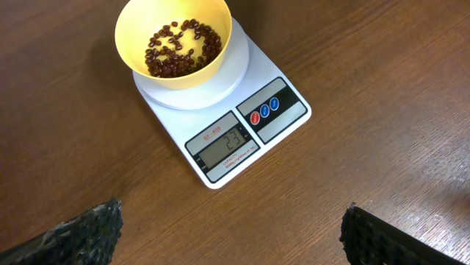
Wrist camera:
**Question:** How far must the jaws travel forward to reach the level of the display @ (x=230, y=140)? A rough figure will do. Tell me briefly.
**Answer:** Looks like 17 centimeters.

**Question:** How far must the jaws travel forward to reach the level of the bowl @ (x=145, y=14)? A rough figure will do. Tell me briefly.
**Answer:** Looks like 23 centimeters.

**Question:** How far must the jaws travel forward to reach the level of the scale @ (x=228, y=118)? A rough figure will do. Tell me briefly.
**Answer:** Looks like 19 centimeters.

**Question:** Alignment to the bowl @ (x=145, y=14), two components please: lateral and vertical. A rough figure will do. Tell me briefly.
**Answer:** Correction is 10 centimeters to the left and 7 centimeters up.

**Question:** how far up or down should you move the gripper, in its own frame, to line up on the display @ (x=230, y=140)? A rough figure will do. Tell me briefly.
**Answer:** Shift 6 centimeters down.

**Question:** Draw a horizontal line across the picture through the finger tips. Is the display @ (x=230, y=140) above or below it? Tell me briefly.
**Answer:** In the picture, the display @ (x=230, y=140) is above the finger tips.

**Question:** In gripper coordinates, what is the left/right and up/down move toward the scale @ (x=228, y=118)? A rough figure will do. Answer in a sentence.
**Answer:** The gripper should go 1 centimeter to the left and 3 centimeters down.

